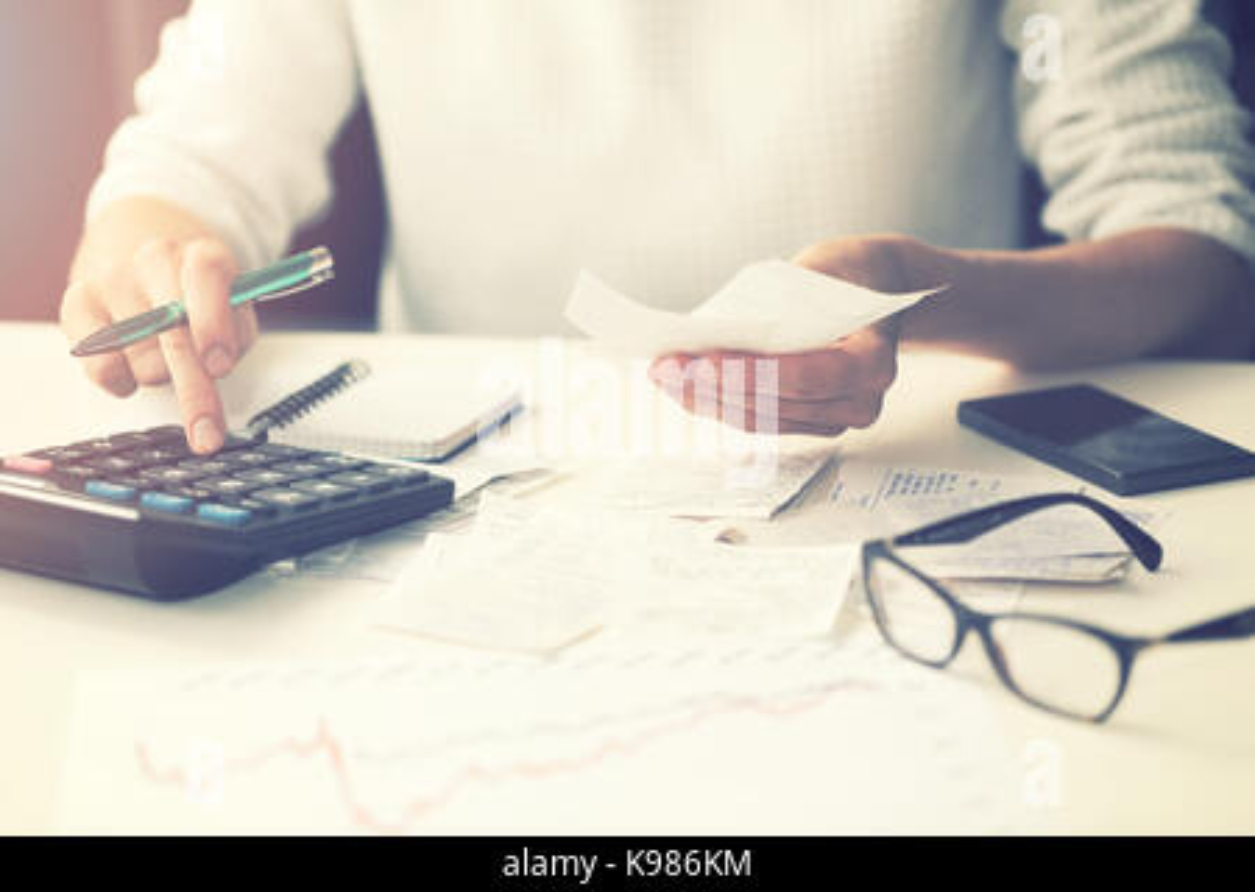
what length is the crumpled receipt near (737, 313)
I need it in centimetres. Around 16.2cm long.
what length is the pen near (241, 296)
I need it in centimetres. Around 13.5cm long.
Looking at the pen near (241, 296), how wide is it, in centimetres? I'd estimate 1.1cm.
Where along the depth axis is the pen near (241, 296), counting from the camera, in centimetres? I'd say 89.0cm.
